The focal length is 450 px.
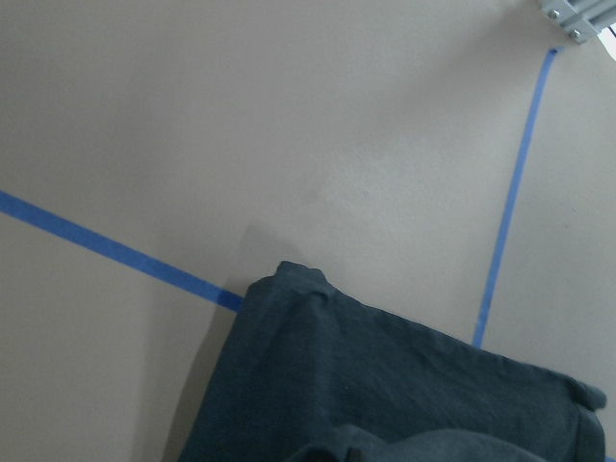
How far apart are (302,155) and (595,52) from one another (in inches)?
14.64

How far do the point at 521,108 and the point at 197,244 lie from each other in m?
0.32

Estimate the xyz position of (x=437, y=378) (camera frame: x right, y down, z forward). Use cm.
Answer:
(9.6, 10.8, 33.3)

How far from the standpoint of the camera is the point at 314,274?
0.30m

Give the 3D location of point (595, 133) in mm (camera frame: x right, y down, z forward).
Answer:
(294, -103, 457)

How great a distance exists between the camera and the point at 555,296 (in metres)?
0.41

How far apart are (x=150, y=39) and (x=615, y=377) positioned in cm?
49.5

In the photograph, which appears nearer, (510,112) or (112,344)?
(112,344)

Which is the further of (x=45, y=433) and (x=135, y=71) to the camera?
(x=135, y=71)

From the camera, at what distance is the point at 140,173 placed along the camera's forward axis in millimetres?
267

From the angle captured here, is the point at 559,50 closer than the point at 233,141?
No

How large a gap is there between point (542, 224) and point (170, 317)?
33.3cm

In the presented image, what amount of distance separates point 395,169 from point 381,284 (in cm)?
8.9

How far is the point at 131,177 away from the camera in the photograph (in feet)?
0.87

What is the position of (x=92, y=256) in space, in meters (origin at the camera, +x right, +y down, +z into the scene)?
(-0.121, 0.013, 0.251)

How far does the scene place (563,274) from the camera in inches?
16.27

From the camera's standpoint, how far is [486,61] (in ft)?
1.32

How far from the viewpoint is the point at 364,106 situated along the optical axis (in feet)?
1.12

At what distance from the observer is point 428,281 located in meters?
0.35

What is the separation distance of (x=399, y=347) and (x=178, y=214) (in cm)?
17.9

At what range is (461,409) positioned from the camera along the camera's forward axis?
0.34m

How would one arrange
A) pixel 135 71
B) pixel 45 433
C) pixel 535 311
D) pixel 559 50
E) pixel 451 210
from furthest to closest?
pixel 559 50 → pixel 535 311 → pixel 451 210 → pixel 135 71 → pixel 45 433

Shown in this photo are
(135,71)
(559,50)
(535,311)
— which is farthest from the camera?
(559,50)
